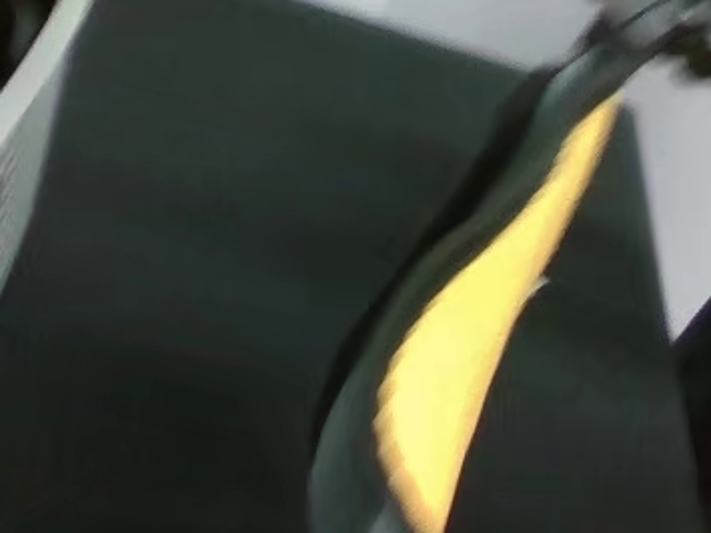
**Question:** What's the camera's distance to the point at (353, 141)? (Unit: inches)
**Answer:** 31.5in

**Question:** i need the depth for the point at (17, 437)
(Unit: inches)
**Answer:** 21.2in

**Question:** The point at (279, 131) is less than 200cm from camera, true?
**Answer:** Yes

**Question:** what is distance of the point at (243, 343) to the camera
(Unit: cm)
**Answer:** 62.1cm

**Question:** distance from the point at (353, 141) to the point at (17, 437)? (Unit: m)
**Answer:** 0.338m

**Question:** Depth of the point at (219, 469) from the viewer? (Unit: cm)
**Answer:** 55.4cm

